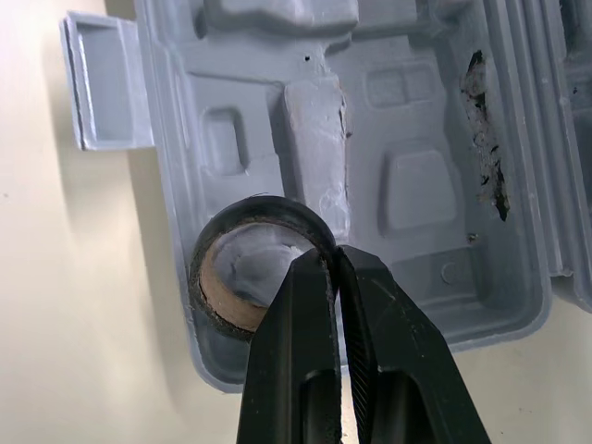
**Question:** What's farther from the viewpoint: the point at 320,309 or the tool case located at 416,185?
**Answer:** the tool case located at 416,185

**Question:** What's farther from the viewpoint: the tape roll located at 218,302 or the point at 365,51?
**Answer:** the point at 365,51

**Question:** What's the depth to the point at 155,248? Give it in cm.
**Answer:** around 12.7 cm

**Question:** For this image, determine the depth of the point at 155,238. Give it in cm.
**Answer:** around 12.7 cm

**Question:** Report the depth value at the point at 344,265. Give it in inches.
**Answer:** around 3.3 in

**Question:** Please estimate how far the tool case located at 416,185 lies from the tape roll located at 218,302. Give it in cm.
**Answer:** around 7.8 cm

